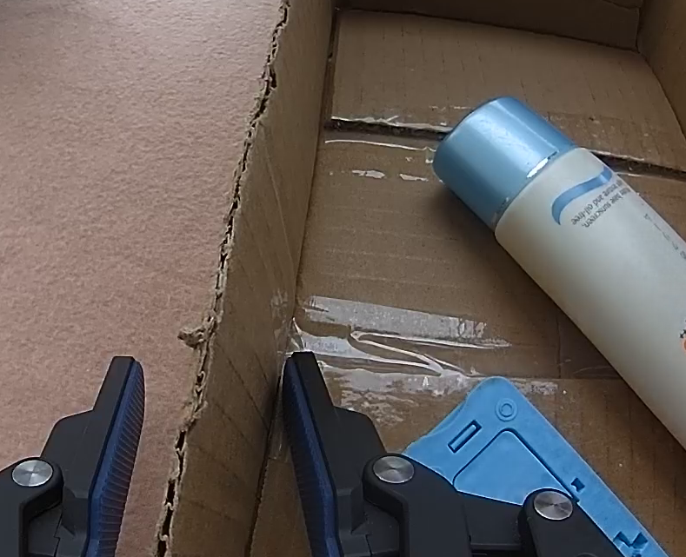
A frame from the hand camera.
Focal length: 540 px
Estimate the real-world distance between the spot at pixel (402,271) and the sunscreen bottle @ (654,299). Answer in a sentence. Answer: As the crow flies, the spot at pixel (402,271) to the sunscreen bottle @ (654,299) is 7cm.
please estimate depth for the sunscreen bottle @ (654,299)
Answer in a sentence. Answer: The image puts the sunscreen bottle @ (654,299) at a depth of 11cm.
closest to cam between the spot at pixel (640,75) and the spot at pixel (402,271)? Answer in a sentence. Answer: Between the spot at pixel (640,75) and the spot at pixel (402,271), the one closer to the camera is the spot at pixel (402,271).
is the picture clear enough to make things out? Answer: yes, it's evenly lit and fairly sharp, though the tiny print is hard to read.
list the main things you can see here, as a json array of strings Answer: ["cardboard box", "pale bottle with blue cap", "light blue plastic piece", "clear tape", "black and blue gripper jaws", "pinkish-beige surface"]
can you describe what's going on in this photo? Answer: a black gripper with blue-lined jaws is straddling the side wall of an open cardboard box, with one jaw inside and one outside. inside the box there's a pale bottle with a shiny blue cap and a flat light blue plastic piece. the box sits on a plain pinkish-beige surface.
